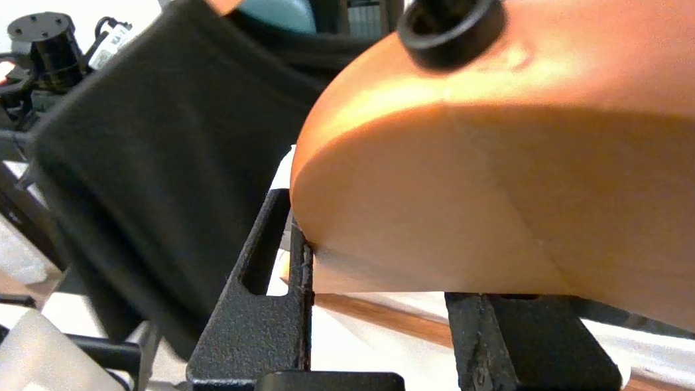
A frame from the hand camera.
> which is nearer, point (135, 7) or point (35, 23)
Point (35, 23) is closest.
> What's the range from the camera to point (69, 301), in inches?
It's roughly 19.3in from the lens.
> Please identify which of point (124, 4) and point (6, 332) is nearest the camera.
Going with point (6, 332).
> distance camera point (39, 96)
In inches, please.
Close to 16.4in.
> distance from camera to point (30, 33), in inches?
Somewhere near 14.6in.
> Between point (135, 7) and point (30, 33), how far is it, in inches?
That's roughly 49.0in.
